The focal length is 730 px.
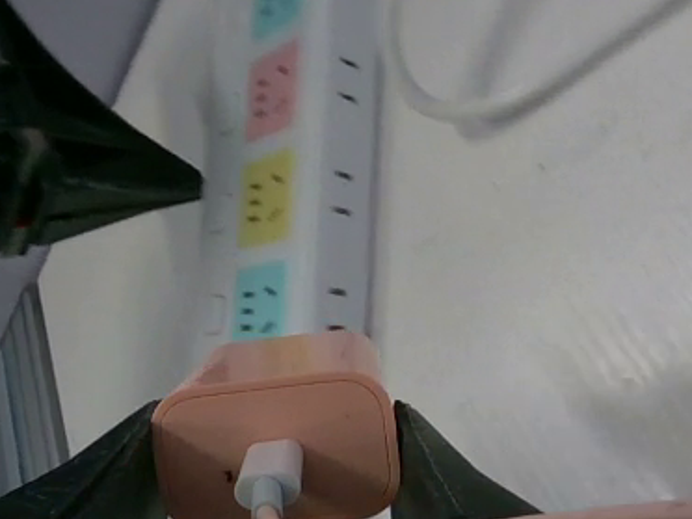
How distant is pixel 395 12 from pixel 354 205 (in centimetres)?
7.6

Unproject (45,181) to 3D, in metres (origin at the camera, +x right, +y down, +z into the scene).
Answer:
(-0.115, -0.030, 0.278)

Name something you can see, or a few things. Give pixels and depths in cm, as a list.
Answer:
- peach charger plug [289, 426]: 12.2 cm
- white power strip [302, 166]: 27.0 cm

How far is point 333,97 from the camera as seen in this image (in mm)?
275

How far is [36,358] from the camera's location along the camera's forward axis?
1.787 ft

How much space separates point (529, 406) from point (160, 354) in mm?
238

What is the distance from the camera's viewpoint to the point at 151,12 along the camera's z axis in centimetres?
46.8

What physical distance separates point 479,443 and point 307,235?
93 mm

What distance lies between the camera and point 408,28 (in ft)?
0.918

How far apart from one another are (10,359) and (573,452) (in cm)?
51.9

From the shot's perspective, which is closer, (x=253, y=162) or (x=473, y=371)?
(x=473, y=371)

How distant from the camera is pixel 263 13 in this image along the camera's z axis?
0.305 meters

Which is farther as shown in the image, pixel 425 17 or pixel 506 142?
pixel 425 17

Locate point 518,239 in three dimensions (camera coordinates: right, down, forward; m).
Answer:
(0.052, -0.006, 0.226)

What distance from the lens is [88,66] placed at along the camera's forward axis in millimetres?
476

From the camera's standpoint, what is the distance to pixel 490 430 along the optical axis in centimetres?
22.0

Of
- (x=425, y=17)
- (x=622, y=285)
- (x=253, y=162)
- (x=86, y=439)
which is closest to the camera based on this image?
(x=622, y=285)

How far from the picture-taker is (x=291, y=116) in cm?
27.9
